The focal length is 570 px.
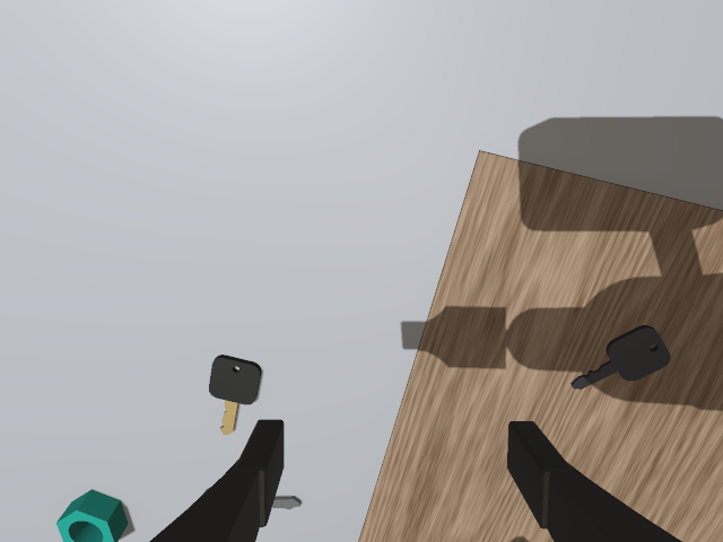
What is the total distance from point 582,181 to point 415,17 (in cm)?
10.1

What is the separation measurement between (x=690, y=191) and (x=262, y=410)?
0.779 ft

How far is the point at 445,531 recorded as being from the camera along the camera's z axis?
33.1 centimetres

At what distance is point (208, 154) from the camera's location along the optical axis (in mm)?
261

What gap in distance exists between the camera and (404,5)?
231 mm

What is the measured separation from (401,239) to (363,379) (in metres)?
0.081

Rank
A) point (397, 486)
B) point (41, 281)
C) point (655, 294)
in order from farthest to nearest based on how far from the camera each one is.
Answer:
point (397, 486)
point (41, 281)
point (655, 294)

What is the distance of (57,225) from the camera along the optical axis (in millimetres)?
280

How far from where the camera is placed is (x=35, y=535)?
36.3cm

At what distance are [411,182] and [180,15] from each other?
0.400 ft

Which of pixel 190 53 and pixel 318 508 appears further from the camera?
pixel 318 508

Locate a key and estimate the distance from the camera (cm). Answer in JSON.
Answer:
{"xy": [629, 357], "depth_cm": 27.6}

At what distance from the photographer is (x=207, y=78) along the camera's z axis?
0.248m

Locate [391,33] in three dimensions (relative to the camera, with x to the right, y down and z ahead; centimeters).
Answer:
(1.2, -9.9, 23.6)

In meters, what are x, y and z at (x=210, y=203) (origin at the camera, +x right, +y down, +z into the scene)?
(-0.072, -0.032, 0.270)

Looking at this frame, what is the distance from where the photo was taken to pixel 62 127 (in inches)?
10.29

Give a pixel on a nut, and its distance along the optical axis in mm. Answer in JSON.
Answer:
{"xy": [95, 513], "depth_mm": 331}

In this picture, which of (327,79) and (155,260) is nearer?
(327,79)

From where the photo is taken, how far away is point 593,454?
0.303m
